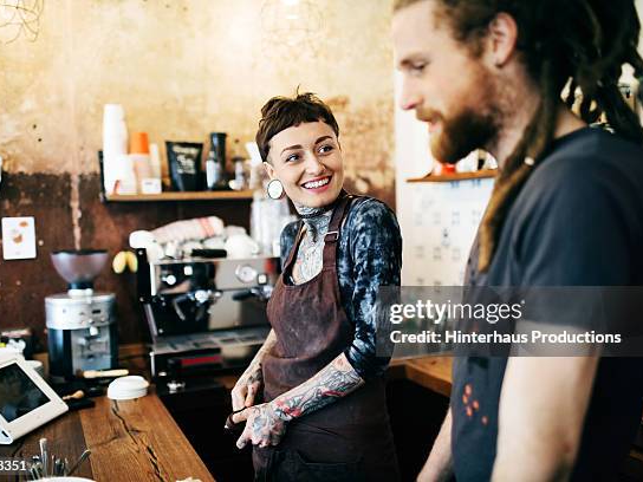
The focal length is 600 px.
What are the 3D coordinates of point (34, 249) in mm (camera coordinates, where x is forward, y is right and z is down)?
(2862, -1382, 43)

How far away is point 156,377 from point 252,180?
1.12 metres

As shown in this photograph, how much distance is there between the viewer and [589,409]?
2.52 ft

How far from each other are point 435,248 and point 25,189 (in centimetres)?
212

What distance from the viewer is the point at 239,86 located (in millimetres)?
3221

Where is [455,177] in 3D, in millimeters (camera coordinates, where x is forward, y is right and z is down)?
(2863, 638, -301)

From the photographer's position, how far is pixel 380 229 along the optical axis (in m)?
1.62

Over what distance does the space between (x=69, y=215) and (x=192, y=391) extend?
3.76 ft

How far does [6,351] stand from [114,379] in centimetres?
43

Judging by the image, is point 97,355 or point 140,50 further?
point 140,50

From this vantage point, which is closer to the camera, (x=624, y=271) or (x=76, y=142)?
(x=624, y=271)

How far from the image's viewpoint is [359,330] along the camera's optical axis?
5.25 feet

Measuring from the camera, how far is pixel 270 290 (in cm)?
279

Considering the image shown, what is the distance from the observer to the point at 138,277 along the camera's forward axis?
2679 millimetres

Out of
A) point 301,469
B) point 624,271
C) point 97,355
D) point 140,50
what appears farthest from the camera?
point 140,50

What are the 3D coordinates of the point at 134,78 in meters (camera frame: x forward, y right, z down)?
(3.00, -0.94, -0.82)

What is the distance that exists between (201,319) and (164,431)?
884 mm

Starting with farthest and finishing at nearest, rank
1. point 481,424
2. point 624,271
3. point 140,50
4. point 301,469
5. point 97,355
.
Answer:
point 140,50 > point 97,355 > point 301,469 > point 481,424 > point 624,271

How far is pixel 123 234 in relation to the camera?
3.02 metres

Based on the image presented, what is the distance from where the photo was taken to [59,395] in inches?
87.2

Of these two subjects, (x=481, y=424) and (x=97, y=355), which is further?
(x=97, y=355)

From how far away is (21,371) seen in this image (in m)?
2.01

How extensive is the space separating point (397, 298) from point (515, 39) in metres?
0.99
